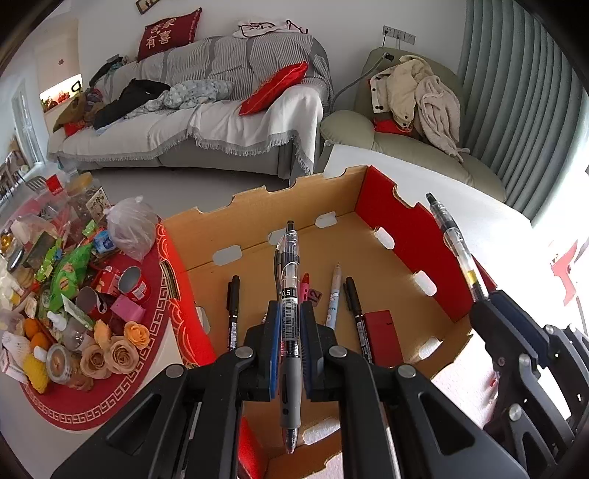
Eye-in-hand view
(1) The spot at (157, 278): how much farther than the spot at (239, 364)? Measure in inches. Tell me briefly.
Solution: Approximately 15.7 in.
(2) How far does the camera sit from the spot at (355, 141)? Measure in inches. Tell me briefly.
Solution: The camera is 31.9 in from the spot at (355, 141).
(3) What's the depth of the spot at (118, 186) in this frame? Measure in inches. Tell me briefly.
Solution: The camera is 47.6 in from the spot at (118, 186).
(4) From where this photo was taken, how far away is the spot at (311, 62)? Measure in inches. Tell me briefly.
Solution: I'd say 43.3 in.
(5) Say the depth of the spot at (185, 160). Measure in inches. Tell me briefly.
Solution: I'd estimate 44.6 in.
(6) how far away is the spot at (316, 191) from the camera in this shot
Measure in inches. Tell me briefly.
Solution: It's about 11.1 in away.
